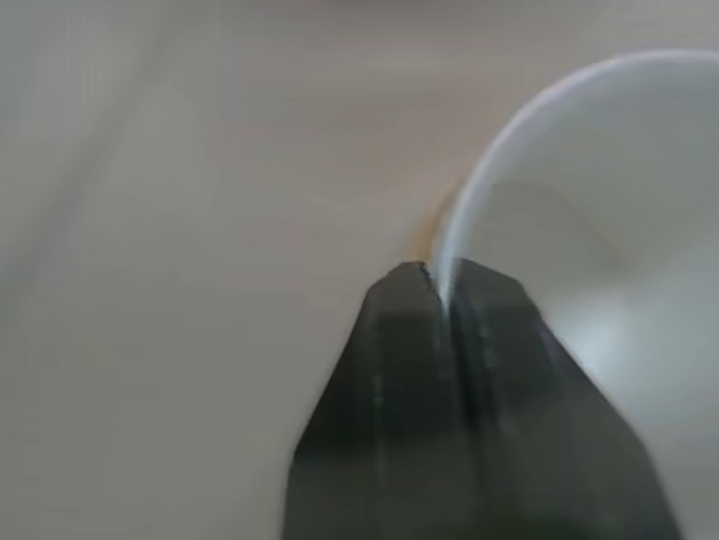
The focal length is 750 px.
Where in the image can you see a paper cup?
(714, 329)

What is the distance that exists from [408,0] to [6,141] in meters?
0.094

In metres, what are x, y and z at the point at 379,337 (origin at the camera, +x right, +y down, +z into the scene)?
(0.002, 0.007, 0.075)

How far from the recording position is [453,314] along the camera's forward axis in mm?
80

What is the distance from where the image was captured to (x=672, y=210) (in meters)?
0.136

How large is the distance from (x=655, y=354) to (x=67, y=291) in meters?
0.122

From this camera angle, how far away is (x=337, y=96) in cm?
16.8

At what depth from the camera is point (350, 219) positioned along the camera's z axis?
0.564 ft

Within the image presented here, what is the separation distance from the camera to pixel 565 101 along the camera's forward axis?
11.1 centimetres

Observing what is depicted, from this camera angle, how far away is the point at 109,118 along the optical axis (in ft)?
0.527

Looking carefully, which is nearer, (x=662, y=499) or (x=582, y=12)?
(x=662, y=499)

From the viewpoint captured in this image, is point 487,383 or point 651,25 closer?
point 487,383

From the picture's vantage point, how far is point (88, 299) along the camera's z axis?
0.165 m

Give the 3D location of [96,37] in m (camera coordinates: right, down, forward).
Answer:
(-0.057, -0.050, 0.159)

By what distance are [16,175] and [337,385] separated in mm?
117

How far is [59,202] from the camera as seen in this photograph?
16.1 cm

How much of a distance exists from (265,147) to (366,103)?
0.025 meters

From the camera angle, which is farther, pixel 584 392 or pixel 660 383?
pixel 660 383
